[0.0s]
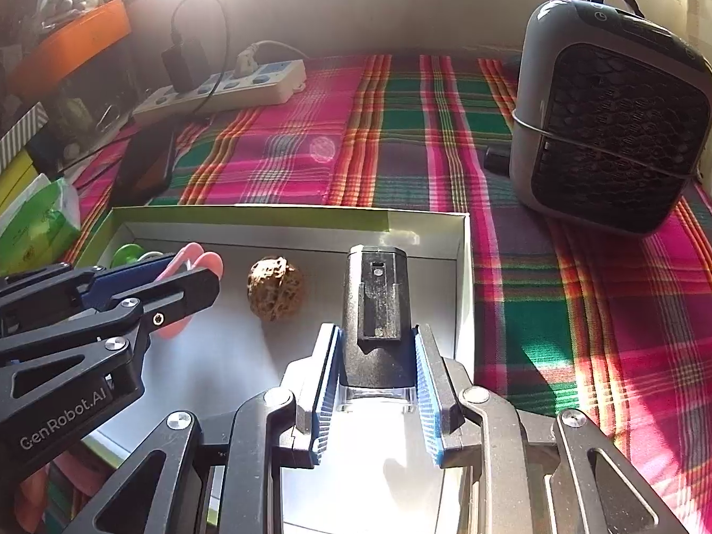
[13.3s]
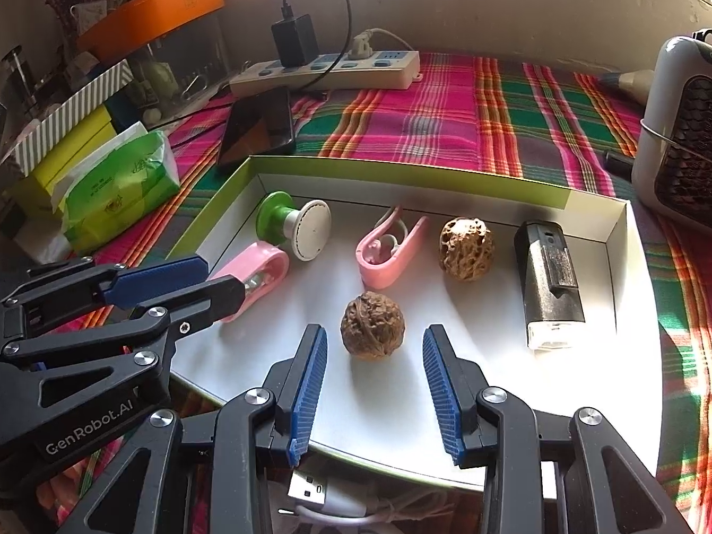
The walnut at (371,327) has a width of 0.03 m.
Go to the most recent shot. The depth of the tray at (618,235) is 0.15 m.
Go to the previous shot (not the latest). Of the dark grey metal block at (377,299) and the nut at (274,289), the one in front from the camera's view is the dark grey metal block.
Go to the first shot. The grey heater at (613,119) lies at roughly 0.12 m from the camera.
